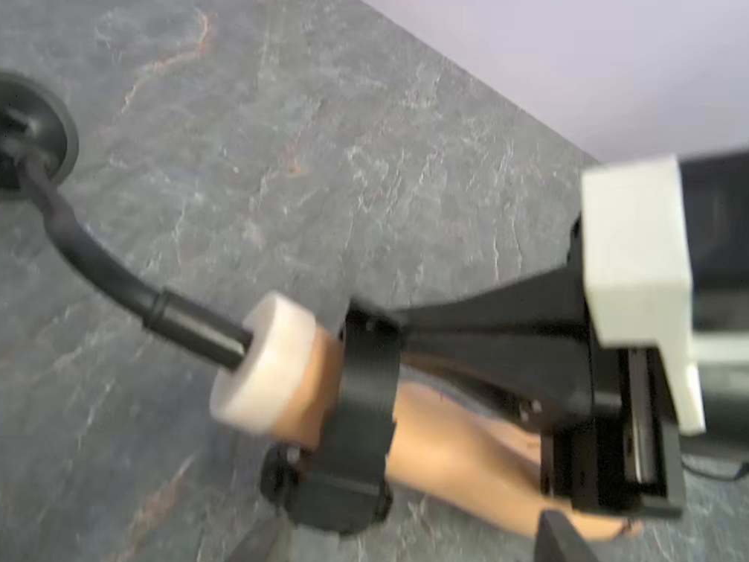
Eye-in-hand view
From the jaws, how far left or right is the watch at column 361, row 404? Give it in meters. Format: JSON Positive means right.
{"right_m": -0.013}
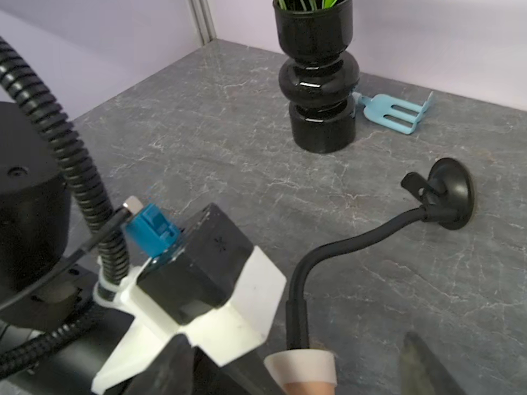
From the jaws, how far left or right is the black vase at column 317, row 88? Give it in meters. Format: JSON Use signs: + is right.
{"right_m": 0.029}
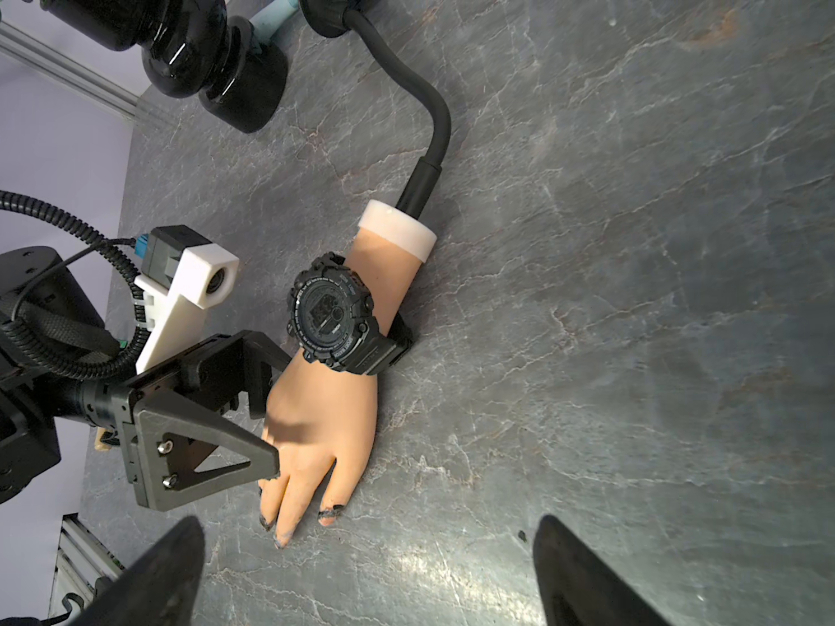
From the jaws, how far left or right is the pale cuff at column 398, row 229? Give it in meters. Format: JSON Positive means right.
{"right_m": 0.018}
